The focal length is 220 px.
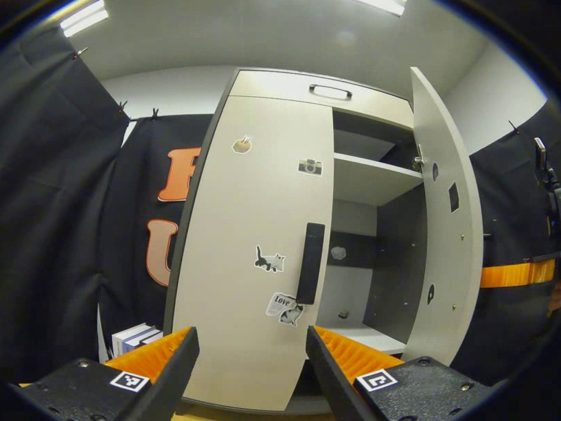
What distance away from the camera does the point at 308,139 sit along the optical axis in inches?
17.66

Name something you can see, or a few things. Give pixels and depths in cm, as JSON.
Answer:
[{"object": "black vertical handle", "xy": [310, 262], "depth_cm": 33.7}, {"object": "pale shoe cabinet", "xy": [255, 198], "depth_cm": 39.5}]

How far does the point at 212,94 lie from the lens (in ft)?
5.656

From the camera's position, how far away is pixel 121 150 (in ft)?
3.167

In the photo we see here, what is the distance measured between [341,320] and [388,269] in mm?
253

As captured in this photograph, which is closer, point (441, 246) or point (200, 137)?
point (441, 246)

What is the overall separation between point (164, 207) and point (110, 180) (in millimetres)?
403

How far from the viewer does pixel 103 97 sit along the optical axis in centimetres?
71.6

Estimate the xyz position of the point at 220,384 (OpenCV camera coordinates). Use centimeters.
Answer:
(-10.1, 37.3, 27.9)

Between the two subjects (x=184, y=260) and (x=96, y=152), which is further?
(x=96, y=152)

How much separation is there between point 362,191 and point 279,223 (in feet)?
1.097

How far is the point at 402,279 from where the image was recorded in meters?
0.487

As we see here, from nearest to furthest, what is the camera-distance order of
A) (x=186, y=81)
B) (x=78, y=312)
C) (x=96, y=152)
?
1. (x=78, y=312)
2. (x=96, y=152)
3. (x=186, y=81)

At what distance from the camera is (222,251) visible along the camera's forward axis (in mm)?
362

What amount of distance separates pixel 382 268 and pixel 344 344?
581 mm

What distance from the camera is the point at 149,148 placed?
99.5 centimetres

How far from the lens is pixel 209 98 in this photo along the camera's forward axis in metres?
1.699

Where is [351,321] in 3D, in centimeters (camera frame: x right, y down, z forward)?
(25.2, 41.5, 63.0)
